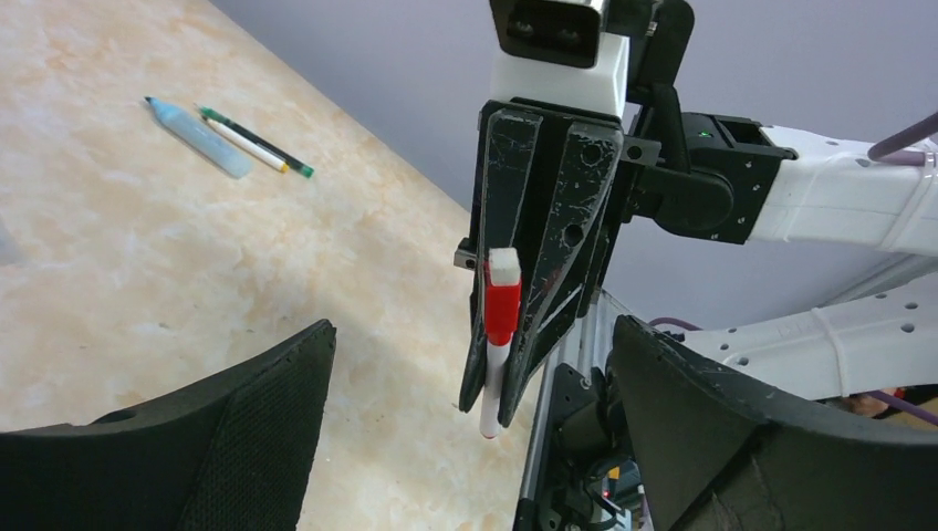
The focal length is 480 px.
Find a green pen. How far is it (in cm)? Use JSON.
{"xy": [209, 113], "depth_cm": 45.7}
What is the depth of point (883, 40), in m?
0.497
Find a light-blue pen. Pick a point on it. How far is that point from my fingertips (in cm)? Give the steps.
Where the fingertips would meet: at (476, 327), depth ≈ 14.9 cm
Light-blue pen: at (177, 121), depth ≈ 41.7 cm
Ahead = object depth - fingertip depth = 41.7 - 14.9 = 26.8 cm
Right of the fingertips ≈ -26.4 cm
Down from the fingertips ≈ -14.7 cm
Distance = √(ahead² + right² + down²) = √(26.8² + (-26.4)² + (-14.7)²) = 40.4 cm
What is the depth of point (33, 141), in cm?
34.1
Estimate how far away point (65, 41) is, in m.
0.412
